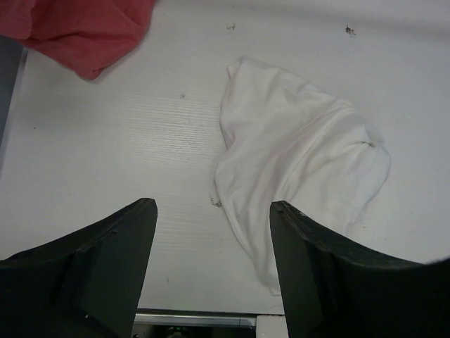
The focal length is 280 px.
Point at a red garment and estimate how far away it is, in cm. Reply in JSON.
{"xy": [86, 34], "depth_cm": 37.1}
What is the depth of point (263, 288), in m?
0.36
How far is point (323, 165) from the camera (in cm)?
33.2
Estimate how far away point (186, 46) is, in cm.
40.3
